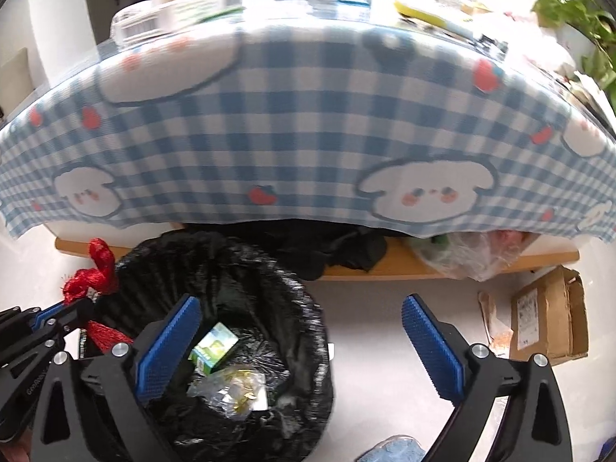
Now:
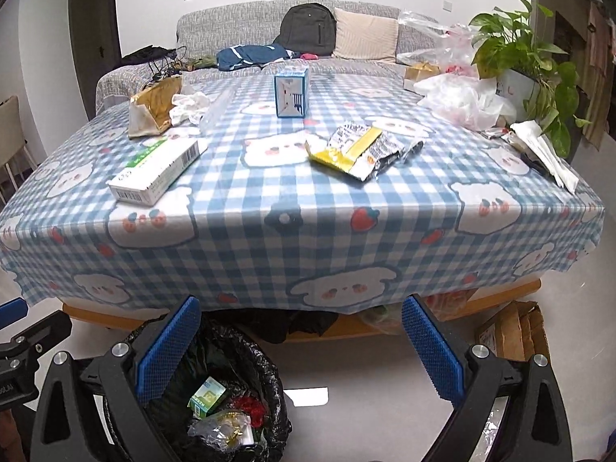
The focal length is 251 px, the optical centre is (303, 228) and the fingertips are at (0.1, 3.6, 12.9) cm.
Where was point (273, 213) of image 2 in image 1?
[373, 30]
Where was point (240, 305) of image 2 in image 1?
[278, 211]
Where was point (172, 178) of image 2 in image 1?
[205, 13]
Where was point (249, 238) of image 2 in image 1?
[327, 67]
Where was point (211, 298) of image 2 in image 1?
[237, 195]
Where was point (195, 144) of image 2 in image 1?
out of view
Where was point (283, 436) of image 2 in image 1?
[326, 411]
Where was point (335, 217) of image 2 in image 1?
[456, 59]
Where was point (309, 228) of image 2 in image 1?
[421, 64]
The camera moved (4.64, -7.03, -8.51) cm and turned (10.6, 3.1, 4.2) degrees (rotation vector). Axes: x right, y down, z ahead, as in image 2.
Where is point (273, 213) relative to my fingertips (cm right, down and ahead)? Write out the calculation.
Match in image 1: (373, 30)
Lens distortion: too large to triangulate
Depth by eye ≈ 19.6 cm
Right of the camera = (x − centre x) × depth ÷ focal length = (273 − 303) × 19.6 ÷ 251 = -2.3 cm
Down from the camera = (y − centre y) × depth ÷ focal length = (213 − 228) × 19.6 ÷ 251 = -1.2 cm
Offset = (right, down, depth) − fingertips = (-2.3, -1.2, 19.6) − (0.1, 3.6, 12.9) = (-2.4, -4.8, 6.7) cm
Between the fingers? no
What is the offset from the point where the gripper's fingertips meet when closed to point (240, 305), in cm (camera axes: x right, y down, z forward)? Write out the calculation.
Match in image 1: (278, 211)
Lens distortion: too large to triangulate
Depth by eye ≈ 29.8 cm
Right of the camera ≈ -7.9 cm
Down from the camera ≈ 9.7 cm
Offset = (right, down, depth) − fingertips = (-7.9, 9.7, 29.8) − (0.1, 3.6, 12.9) = (-8.0, 6.1, 16.9) cm
Between the fingers? no
